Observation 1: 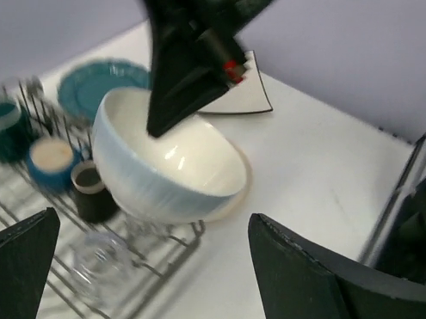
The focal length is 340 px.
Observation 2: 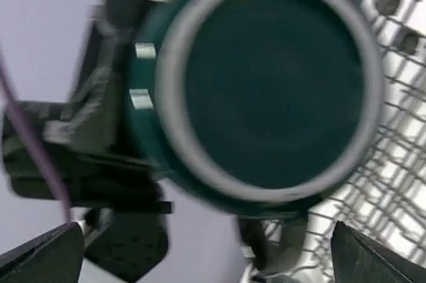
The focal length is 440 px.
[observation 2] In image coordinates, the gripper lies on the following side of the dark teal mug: left.
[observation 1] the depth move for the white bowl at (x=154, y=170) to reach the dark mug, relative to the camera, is farther
